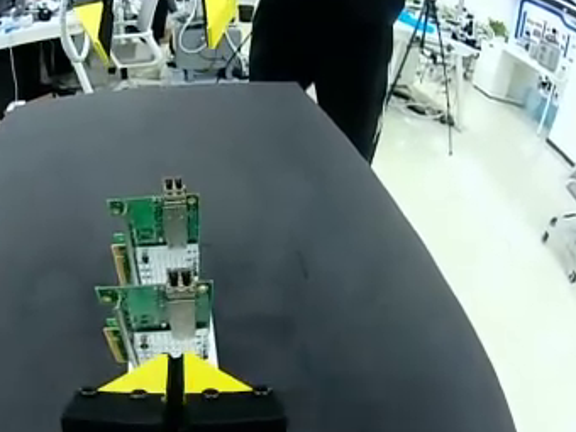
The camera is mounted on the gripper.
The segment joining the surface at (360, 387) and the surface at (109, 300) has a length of 23.9 centimeters.
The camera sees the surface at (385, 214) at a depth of 48.6 centimeters.
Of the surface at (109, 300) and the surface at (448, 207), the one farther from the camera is the surface at (448, 207).
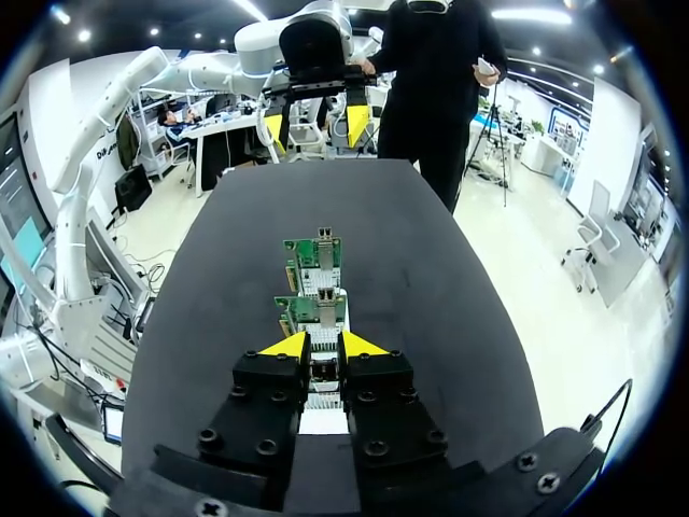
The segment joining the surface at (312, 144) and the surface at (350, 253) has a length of 230.8 centimeters.
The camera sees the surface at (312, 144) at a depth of 237.9 centimeters.
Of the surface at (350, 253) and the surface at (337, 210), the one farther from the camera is the surface at (337, 210).
